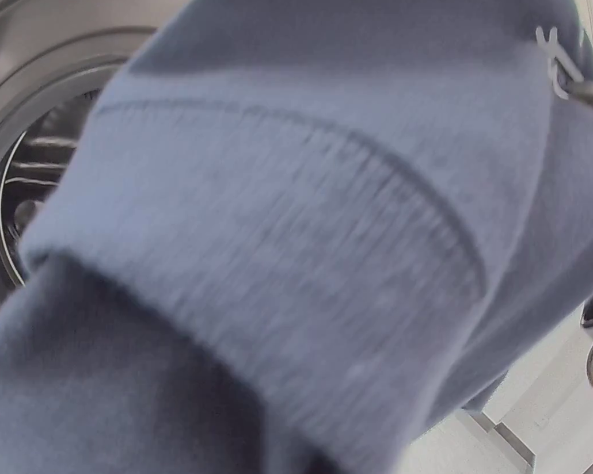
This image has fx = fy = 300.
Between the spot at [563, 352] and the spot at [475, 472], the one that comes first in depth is the spot at [475, 472].
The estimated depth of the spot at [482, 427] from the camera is 172 cm.
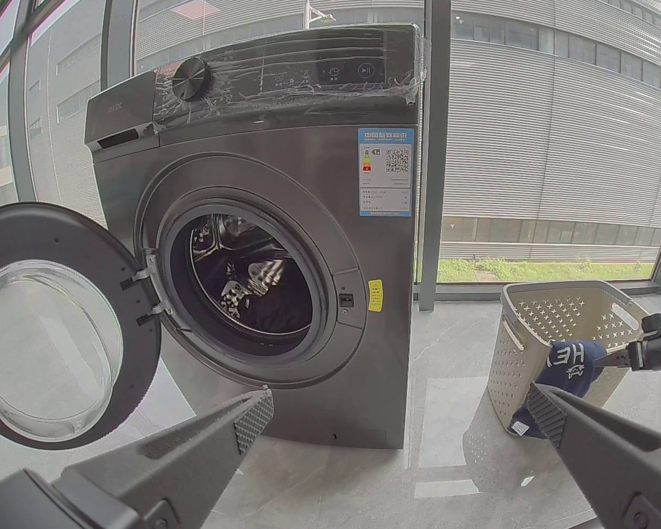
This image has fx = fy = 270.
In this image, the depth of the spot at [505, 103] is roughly 79 cm.
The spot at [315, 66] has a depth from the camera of 28 cm.
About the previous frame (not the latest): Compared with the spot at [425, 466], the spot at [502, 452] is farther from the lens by 53 cm.
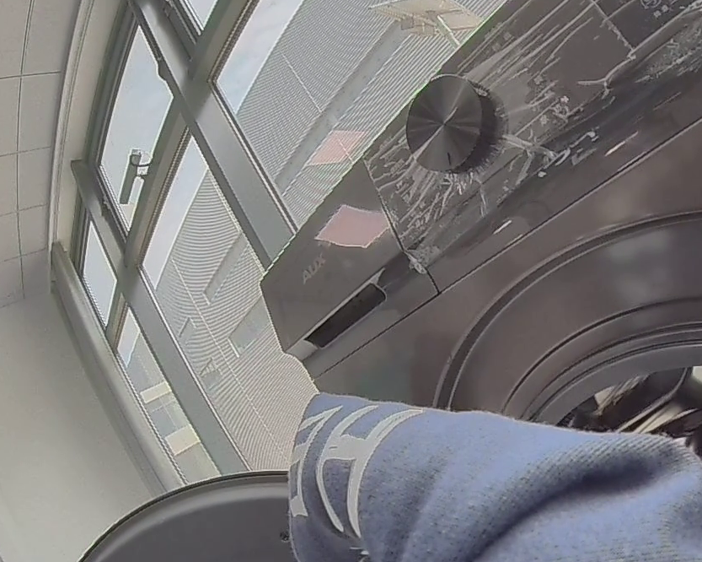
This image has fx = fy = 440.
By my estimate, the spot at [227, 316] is 217 cm from the camera.
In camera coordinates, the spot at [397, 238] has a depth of 31 cm.
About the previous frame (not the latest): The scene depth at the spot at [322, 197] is 35 cm.
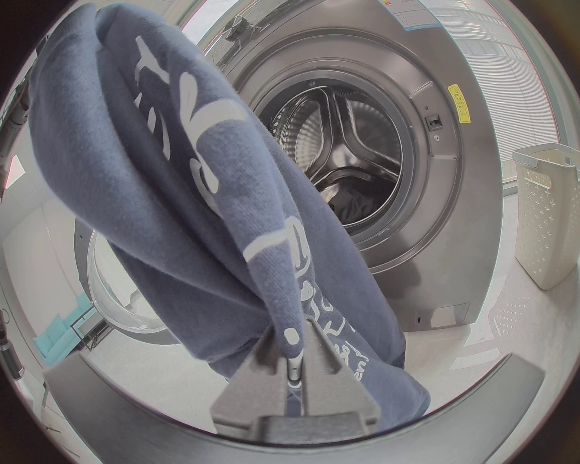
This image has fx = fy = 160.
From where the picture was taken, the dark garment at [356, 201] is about 35 cm away.
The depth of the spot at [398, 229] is 23 cm.
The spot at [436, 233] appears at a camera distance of 19 cm.
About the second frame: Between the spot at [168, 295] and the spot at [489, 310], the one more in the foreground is the spot at [168, 295].
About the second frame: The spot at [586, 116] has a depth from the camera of 70 cm.
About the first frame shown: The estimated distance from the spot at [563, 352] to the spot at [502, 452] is 88 cm.
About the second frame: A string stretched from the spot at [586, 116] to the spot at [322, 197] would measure 121 cm.
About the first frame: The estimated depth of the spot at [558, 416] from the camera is 148 cm.
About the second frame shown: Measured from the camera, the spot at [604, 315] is 52 cm away.
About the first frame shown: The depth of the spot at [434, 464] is 96 cm.
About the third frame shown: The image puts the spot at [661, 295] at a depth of 21 cm.
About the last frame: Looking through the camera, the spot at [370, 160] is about 43 cm away.
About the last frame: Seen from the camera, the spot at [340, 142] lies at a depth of 44 cm.
